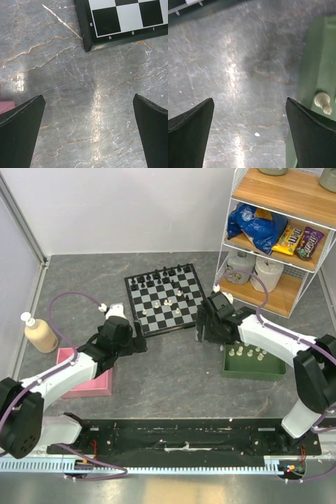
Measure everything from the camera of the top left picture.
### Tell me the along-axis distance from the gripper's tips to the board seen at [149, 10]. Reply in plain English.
4.7 in more.

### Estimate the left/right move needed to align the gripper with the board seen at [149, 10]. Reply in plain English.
It's 3.1 in right.

